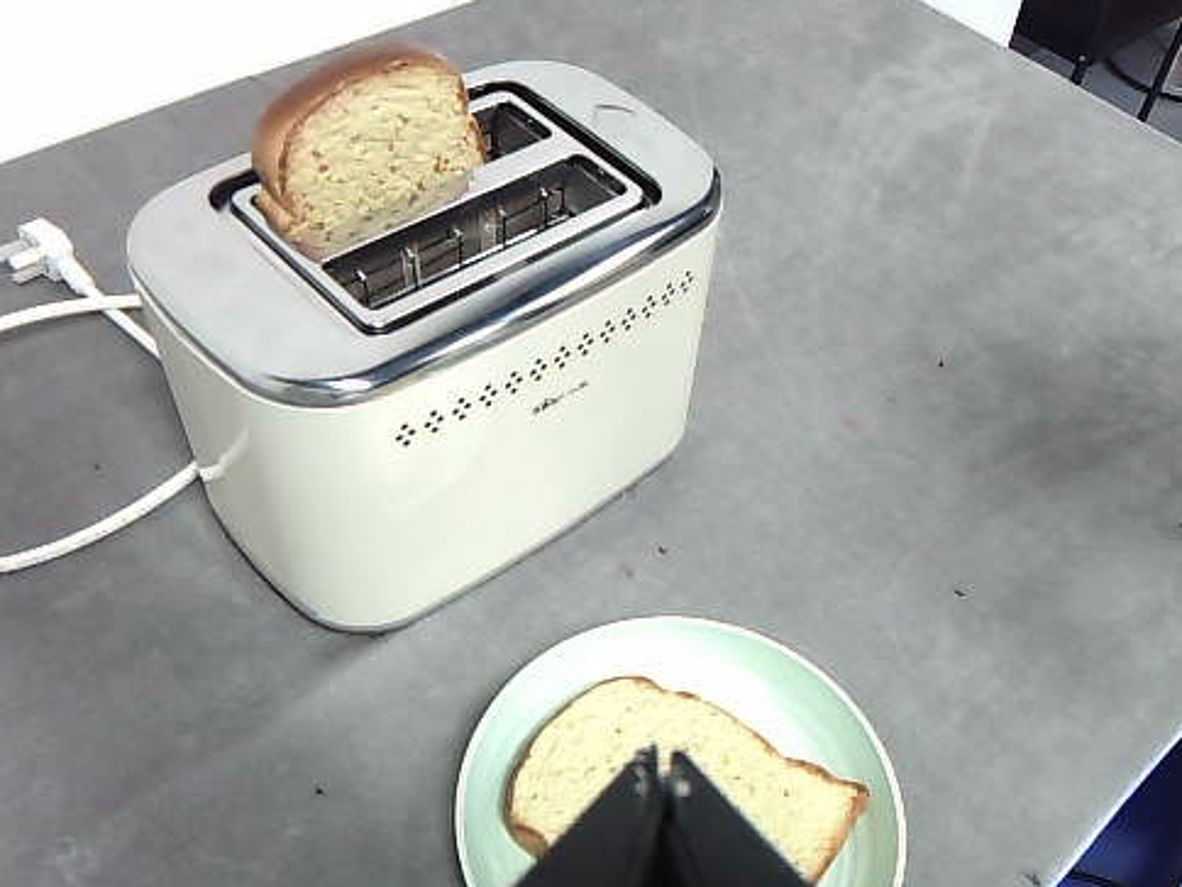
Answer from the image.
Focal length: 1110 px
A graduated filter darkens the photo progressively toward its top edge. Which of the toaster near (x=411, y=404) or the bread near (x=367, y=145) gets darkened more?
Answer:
the bread
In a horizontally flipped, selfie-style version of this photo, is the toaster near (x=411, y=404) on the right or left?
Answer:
right
